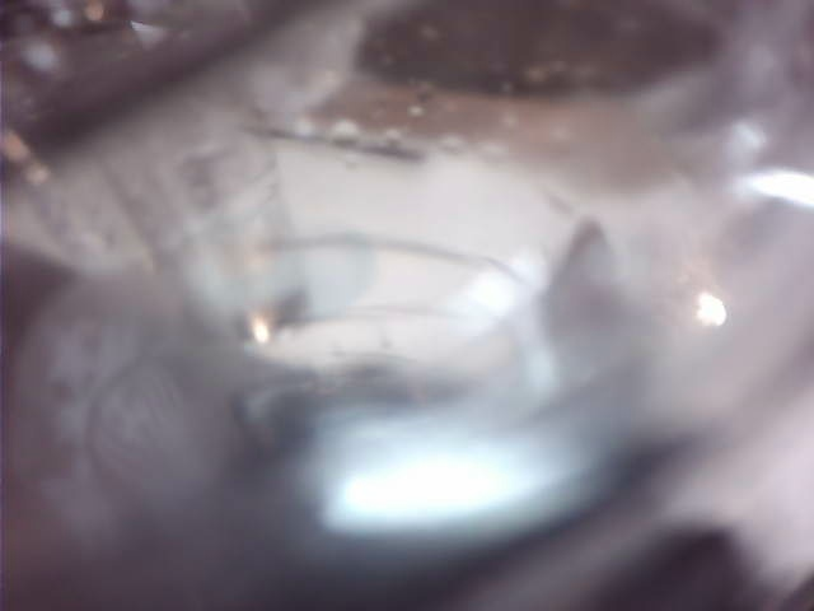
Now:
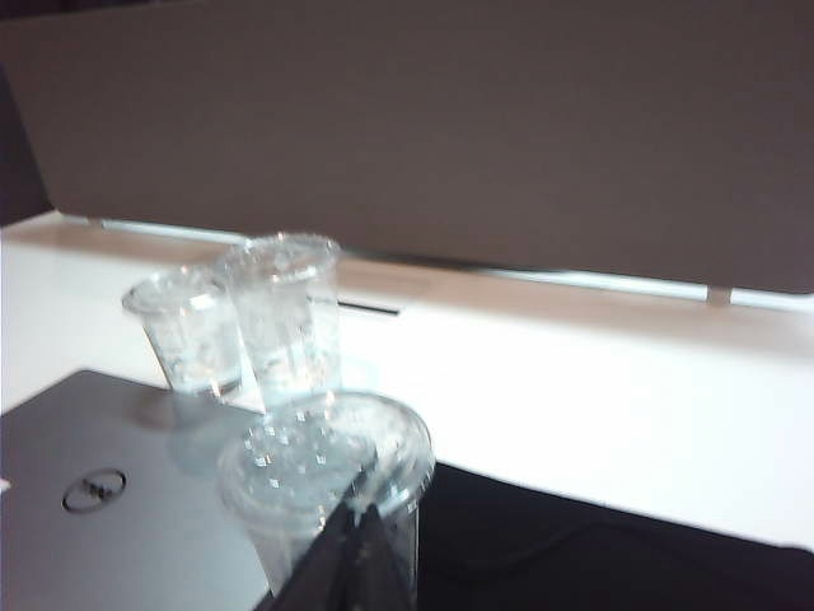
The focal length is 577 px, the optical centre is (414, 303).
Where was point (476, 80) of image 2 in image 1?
out of view
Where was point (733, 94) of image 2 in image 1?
out of view
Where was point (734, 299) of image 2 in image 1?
out of view
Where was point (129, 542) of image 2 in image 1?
out of view
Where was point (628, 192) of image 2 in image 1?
out of view
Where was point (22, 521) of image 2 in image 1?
out of view
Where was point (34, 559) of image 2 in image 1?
out of view
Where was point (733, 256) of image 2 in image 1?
out of view
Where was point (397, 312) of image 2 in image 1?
[424, 156]
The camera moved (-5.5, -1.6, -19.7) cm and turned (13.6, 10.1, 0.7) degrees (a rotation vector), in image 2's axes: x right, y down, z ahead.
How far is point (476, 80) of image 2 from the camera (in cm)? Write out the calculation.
In image 1: out of view, so can't triangulate
Depth by eye ≈ 61.0 cm
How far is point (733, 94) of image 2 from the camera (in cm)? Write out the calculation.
In image 1: out of view, so can't triangulate
Depth by eye ≈ 52.0 cm
